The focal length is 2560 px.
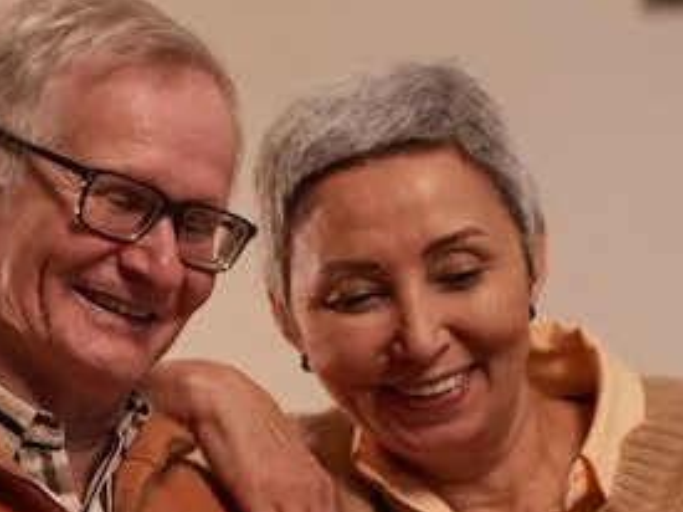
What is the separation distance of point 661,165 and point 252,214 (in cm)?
48

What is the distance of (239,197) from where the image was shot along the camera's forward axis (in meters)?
2.95

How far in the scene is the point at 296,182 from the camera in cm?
206

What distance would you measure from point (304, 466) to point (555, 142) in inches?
39.9

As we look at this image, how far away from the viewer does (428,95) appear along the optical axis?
2.05 metres

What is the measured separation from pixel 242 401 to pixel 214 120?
11.8 inches

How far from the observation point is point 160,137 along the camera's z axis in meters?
1.86

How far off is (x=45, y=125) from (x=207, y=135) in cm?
12

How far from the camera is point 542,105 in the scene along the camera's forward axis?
300cm

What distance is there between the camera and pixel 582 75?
3.00m

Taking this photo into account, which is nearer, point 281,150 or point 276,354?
point 281,150

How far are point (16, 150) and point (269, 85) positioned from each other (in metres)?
1.13

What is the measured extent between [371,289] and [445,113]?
15cm

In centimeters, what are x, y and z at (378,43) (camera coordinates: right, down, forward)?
(4, -25, 300)

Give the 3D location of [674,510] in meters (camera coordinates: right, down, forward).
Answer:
(0.26, 0.20, 2.06)

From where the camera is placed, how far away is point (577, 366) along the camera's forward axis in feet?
7.24

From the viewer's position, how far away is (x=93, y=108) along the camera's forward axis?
186 cm

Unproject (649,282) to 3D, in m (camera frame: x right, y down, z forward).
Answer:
(0.36, 0.03, 3.01)

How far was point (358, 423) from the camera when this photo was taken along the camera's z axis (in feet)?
6.94
